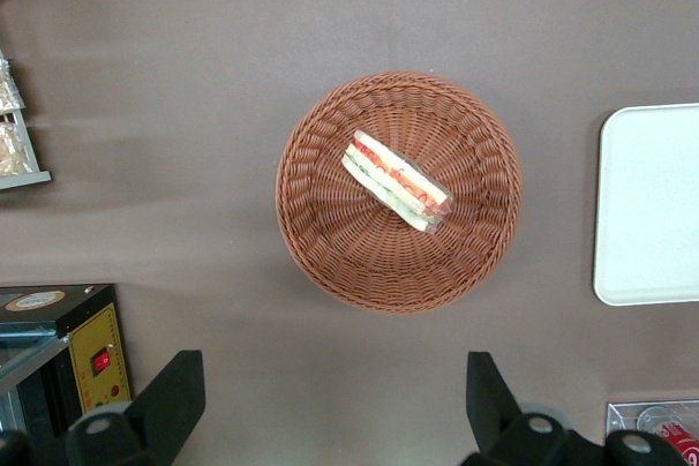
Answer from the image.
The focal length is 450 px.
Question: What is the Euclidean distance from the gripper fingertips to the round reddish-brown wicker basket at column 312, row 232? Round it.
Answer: 42 cm

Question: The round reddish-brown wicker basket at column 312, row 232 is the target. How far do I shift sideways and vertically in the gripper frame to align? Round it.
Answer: left: 6 cm, down: 4 cm

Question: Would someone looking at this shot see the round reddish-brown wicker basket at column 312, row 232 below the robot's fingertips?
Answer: no

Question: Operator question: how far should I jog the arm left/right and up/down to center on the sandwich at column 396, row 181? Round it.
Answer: right: 4 cm, up: 3 cm

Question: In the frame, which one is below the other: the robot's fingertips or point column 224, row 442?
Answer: point column 224, row 442

